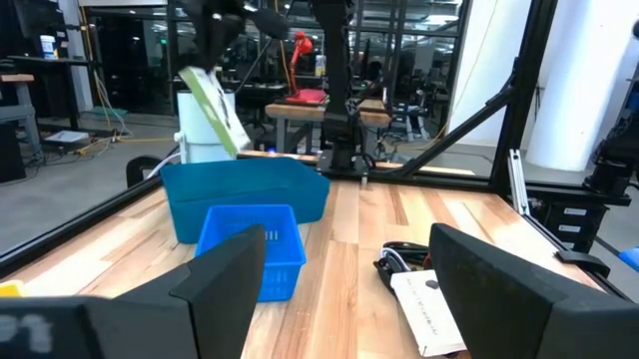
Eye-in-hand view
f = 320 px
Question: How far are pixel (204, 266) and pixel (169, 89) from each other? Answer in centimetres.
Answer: ~514.5 cm

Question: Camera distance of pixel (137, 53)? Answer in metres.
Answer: Pixel (137, 53) sits about 4.354 m away.

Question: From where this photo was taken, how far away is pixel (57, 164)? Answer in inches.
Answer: I'd estimate 129.0 in.

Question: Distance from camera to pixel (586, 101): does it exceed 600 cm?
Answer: No

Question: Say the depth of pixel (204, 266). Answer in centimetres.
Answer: Somewhere near 7.4 cm.

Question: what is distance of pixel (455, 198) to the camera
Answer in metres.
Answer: Roughly 0.705 m.

